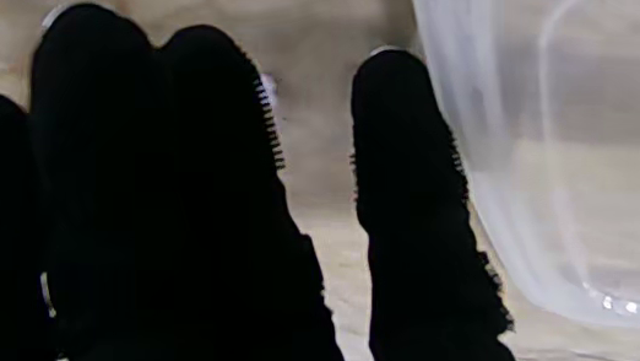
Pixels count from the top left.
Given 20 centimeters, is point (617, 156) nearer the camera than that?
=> yes
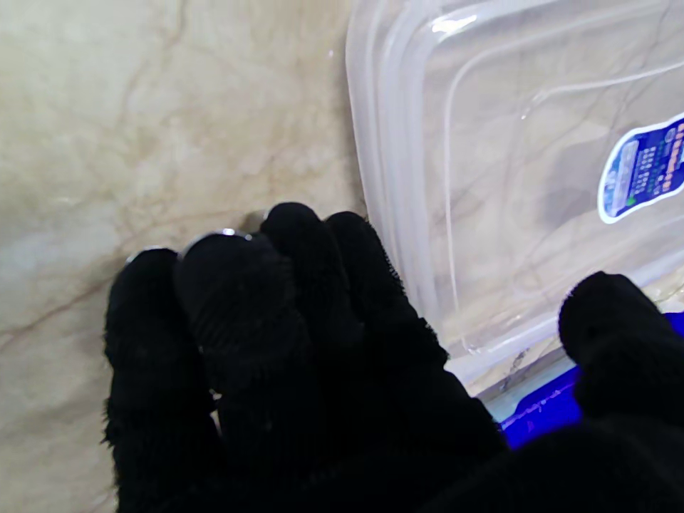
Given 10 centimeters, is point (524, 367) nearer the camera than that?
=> no
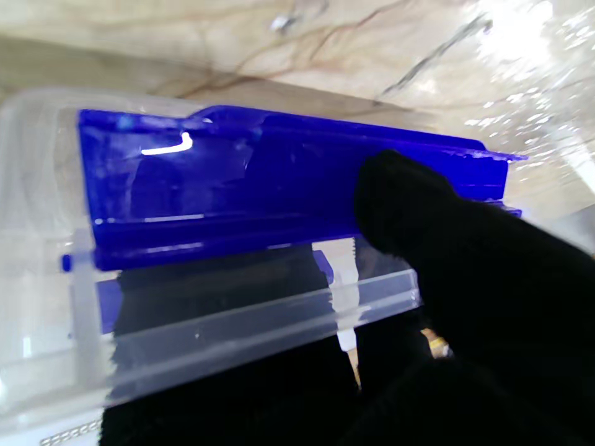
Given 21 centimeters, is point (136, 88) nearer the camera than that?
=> yes
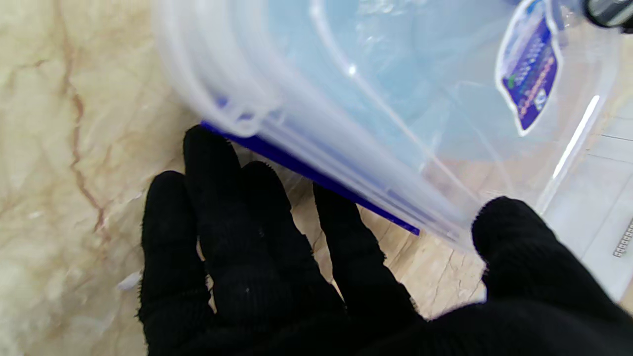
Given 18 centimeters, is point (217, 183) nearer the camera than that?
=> yes
